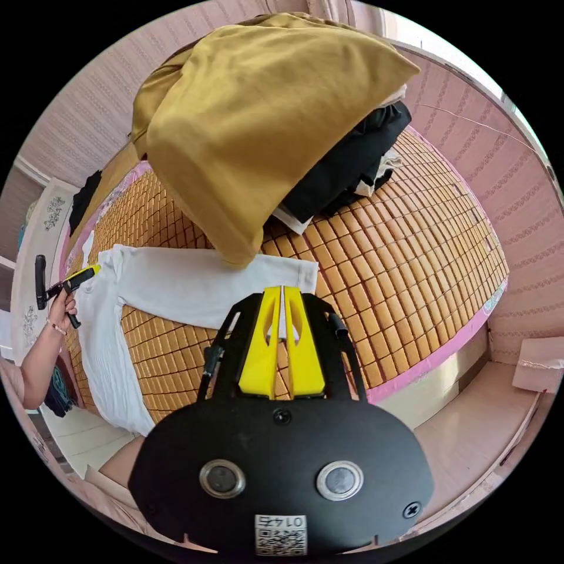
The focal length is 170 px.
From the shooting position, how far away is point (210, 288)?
0.860ft

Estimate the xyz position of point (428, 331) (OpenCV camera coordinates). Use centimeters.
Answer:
(24.0, 7.1, 20.7)

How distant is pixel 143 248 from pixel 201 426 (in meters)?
0.432

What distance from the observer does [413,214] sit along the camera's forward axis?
0.796ft

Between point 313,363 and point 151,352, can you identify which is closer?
point 313,363

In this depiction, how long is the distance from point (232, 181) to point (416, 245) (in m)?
0.302

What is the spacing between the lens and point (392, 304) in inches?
8.83

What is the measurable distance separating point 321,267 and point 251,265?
108 millimetres

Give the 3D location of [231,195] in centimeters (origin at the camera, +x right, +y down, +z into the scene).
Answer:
(-4.5, -8.0, 12.8)

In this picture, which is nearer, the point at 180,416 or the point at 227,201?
the point at 180,416

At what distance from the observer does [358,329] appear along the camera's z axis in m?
0.227

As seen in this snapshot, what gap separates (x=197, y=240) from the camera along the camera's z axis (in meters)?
0.291

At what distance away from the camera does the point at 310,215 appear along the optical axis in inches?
8.26

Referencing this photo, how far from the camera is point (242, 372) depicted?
0.209ft

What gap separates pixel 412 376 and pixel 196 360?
37.0 centimetres

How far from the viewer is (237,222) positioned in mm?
151

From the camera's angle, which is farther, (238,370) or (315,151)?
(315,151)

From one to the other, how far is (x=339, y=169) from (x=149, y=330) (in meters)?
0.437

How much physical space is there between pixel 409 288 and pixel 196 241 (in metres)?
0.390

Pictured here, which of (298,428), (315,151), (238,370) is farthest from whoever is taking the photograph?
(315,151)

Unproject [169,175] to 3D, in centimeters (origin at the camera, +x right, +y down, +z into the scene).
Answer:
(-10.3, -10.1, 10.9)

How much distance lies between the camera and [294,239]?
26.3 cm

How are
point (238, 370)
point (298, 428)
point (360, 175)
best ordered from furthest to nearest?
point (360, 175) → point (238, 370) → point (298, 428)
